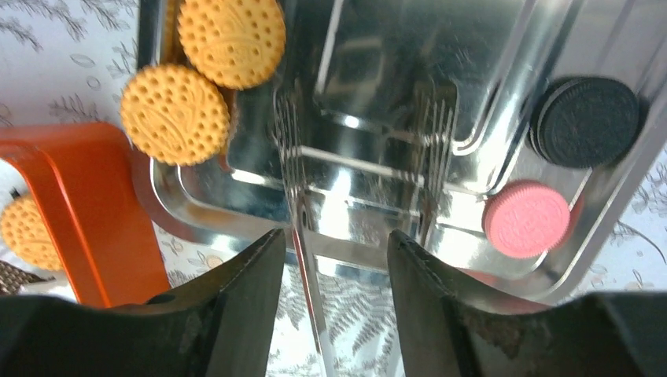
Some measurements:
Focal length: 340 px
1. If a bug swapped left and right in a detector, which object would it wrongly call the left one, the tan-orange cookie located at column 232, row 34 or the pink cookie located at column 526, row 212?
The pink cookie.
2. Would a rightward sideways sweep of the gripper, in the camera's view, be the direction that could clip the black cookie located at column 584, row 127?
Yes.
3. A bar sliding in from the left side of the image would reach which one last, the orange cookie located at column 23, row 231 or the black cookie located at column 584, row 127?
The black cookie.
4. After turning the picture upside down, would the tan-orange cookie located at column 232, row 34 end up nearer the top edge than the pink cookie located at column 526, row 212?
No.
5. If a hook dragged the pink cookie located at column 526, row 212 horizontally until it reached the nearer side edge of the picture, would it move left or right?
Right.
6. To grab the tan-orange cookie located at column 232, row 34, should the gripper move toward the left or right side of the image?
Left.
